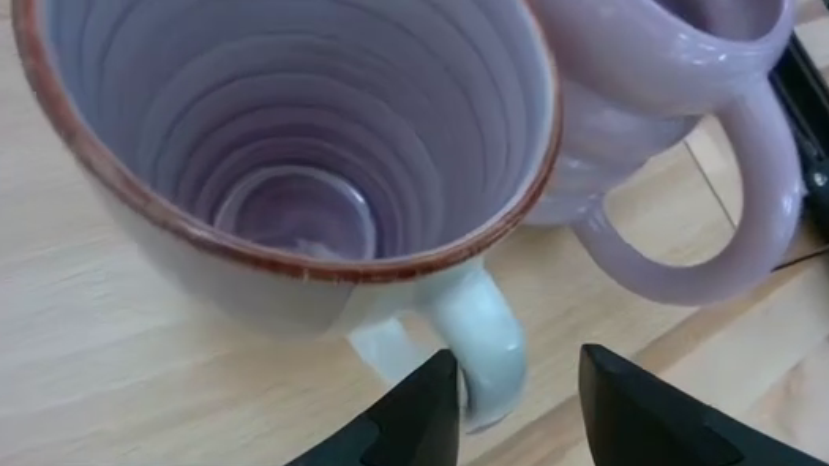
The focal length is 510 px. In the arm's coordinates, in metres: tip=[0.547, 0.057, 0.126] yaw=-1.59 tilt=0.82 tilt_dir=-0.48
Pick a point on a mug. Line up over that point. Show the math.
Mug: pixel (310, 131)
Spot straight below the gripper: (401, 410)
Offset right in the picture ~ -0.045 m
Offset up in the picture ~ 0.071 m
Picture right, in the arm's axes = (cos(yaw), sin(yaw)) = (cos(-1.59), sin(-1.59)) = (-0.019, -1.000)
Picture up, in the arm's axes = (-sin(yaw), cos(yaw)) = (1.000, -0.019)
Move = offset right * picture right + offset up * picture up = -0.045 * (-0.019, -1.000) + 0.071 * (1.000, -0.019) = (0.072, 0.044) m
Goal = tip + move = (0.547, 0.057) + (0.072, 0.044) = (0.619, 0.101) m
Length of the move = sqrt(0.072**2 + 0.044**2) = 0.084 m
Lined up already (within 0.02 m)? 0.084 >= 0.02, so no
